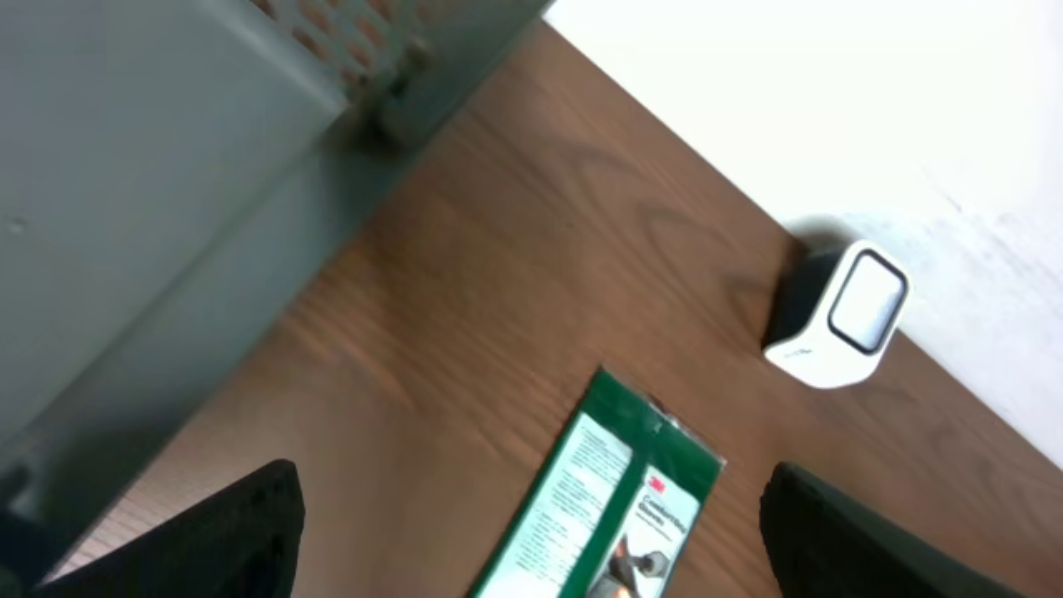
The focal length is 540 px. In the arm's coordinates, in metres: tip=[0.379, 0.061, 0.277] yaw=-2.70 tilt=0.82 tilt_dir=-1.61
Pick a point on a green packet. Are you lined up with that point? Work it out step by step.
Green packet: pixel (592, 542)
Where the gripper would land if it went straight down: (331, 449)
Error right in the image ~ 0.184 m
Error up in the image ~ -0.064 m
Image right, in the arm's axes = (cos(yaw), sin(yaw)) = (cos(-2.70), sin(-2.70)) = (-0.904, -0.427)
Image up, in the arm's axes = (-sin(yaw), cos(yaw)) = (0.427, -0.904)
Move = error right * image right + error up * image up = 0.184 * (-0.904, -0.427) + (-0.064) * (0.427, -0.904) = (-0.194, -0.021) m
Goal = tip + move = (0.379, 0.061) + (-0.194, -0.021) = (0.185, 0.040) m
Distance to move = sqrt((-0.194)**2 + (-0.021)**2) = 0.195 m
Lined up (within 0.02 m)? 0.195 >= 0.02, so no
